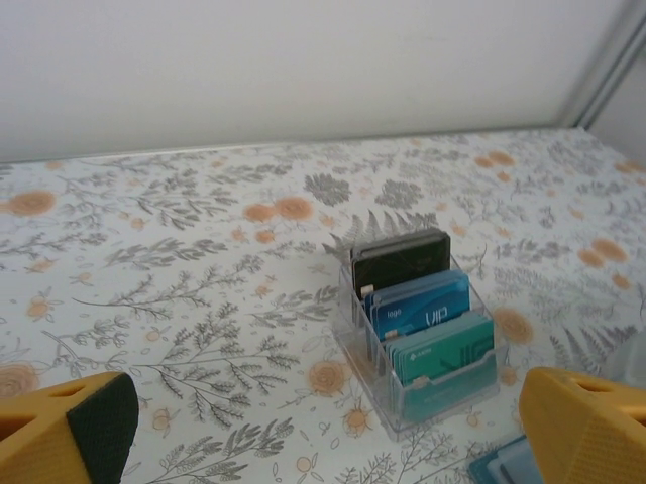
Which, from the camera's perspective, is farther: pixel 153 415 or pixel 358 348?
pixel 358 348

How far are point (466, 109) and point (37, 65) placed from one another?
2.097ft

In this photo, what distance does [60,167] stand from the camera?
0.438 metres

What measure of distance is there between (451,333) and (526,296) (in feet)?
0.525

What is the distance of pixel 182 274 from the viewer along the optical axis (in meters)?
0.359

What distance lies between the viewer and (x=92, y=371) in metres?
0.284

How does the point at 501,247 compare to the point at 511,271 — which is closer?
the point at 511,271

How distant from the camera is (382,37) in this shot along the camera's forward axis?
55.5 cm

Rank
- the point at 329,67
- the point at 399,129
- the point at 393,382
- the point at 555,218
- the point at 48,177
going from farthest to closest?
1. the point at 399,129
2. the point at 329,67
3. the point at 555,218
4. the point at 48,177
5. the point at 393,382

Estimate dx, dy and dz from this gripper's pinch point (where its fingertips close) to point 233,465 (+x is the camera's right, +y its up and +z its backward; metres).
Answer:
(-0.057, -0.110, -0.162)

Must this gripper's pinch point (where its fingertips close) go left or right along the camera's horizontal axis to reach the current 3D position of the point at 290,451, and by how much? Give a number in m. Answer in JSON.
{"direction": "left", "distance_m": 0.021}

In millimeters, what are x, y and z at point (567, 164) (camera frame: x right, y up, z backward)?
(399, 124, -631)

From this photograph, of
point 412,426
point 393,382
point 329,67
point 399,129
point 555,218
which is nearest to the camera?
point 393,382

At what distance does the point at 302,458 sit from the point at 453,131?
0.641 meters

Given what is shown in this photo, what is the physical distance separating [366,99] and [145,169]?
34.7 cm

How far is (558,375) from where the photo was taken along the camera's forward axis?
8.3cm

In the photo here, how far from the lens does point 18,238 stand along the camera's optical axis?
0.360 metres

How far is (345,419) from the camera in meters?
0.287

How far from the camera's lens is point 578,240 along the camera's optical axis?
19.19 inches

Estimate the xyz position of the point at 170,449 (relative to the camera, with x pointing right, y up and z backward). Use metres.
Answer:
(-0.097, -0.135, -0.256)

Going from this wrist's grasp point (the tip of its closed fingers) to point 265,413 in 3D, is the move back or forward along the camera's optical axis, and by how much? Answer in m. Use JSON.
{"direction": "forward", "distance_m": 0.188}

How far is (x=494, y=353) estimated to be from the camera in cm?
29.6

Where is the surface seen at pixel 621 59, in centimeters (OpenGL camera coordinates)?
(54.4, 32.8, -70.8)

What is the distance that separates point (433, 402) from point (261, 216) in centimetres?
25.1

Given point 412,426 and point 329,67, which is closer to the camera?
point 412,426

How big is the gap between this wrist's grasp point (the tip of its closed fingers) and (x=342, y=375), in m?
0.230

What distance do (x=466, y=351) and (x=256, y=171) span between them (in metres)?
0.316
